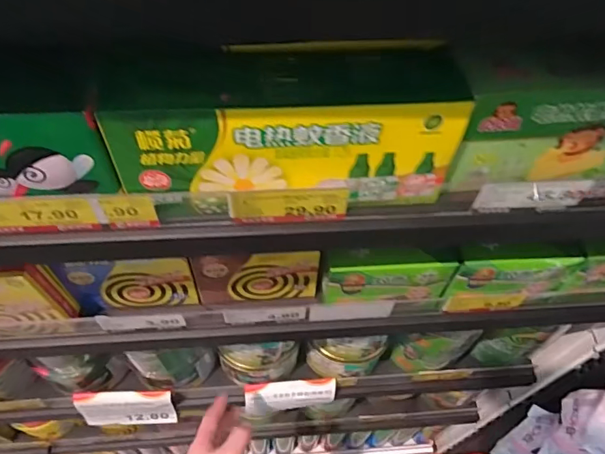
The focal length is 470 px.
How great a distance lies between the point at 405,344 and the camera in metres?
0.743

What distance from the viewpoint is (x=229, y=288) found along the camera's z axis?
20.92 inches

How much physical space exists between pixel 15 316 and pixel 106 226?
7.64 inches

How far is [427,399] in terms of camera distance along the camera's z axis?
103.7cm

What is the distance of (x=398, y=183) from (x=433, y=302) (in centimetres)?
22.4

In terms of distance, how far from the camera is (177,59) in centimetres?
34.0

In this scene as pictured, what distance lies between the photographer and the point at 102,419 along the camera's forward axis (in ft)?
2.456

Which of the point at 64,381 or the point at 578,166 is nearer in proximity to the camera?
the point at 578,166

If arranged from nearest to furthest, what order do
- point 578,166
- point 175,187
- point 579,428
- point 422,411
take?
point 175,187, point 578,166, point 579,428, point 422,411

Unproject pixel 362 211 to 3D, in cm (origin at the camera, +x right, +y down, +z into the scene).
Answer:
(5.0, -1.3, 39.5)

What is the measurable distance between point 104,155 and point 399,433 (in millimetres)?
1234

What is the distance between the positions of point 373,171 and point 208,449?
0.352 meters

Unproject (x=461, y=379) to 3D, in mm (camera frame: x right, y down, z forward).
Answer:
(263, 252, 783)

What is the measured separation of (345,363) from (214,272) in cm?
31.3

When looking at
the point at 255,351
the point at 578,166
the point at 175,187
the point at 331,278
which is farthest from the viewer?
the point at 255,351

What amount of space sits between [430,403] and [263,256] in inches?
28.48

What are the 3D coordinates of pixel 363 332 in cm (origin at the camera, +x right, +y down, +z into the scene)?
(8.1, 14.1, 62.8)

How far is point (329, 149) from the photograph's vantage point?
1.107ft

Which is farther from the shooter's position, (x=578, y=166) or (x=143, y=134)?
(x=578, y=166)

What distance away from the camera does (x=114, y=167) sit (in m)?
0.333

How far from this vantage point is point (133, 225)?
37.4 cm

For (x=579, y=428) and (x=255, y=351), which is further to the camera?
(x=579, y=428)

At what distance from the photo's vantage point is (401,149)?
13.58 inches
